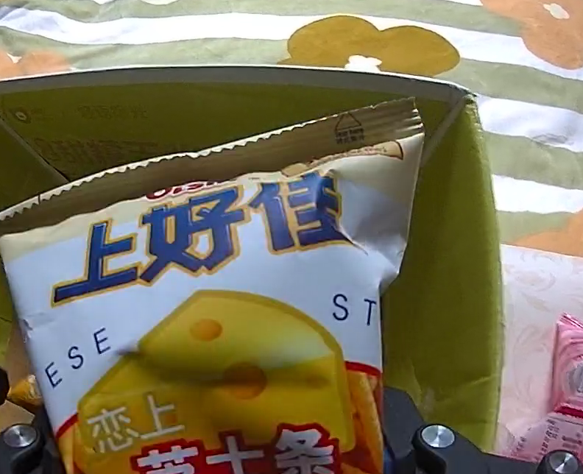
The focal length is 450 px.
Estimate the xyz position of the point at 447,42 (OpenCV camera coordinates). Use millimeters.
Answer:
(234, -275, 580)

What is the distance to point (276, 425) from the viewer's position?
78 mm

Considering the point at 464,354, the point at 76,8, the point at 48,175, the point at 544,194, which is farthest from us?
the point at 76,8

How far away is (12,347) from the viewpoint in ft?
0.878

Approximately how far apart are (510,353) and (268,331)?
21.2 centimetres

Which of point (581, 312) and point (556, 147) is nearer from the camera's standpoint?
point (581, 312)

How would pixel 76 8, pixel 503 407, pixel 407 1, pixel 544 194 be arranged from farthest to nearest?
1. pixel 76 8
2. pixel 407 1
3. pixel 544 194
4. pixel 503 407

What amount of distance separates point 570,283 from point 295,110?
20.2 centimetres

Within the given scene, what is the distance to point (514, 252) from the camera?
0.264 meters

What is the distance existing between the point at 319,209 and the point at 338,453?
47mm

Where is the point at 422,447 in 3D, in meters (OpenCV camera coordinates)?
(0.029, 0.043, 0.084)

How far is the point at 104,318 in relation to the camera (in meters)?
0.081

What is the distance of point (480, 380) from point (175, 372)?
0.344 feet

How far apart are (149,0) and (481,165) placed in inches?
29.87

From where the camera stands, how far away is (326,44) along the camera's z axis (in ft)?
1.960

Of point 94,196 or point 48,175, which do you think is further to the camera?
point 48,175

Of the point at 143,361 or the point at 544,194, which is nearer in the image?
the point at 143,361

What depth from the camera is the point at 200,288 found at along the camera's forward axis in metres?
0.083

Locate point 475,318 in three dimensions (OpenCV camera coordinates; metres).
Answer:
(0.065, 0.028, 0.147)

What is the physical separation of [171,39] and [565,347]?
671 mm

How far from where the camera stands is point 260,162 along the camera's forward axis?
101mm

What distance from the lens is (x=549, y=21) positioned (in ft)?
1.895

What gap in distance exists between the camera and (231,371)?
3.11 inches
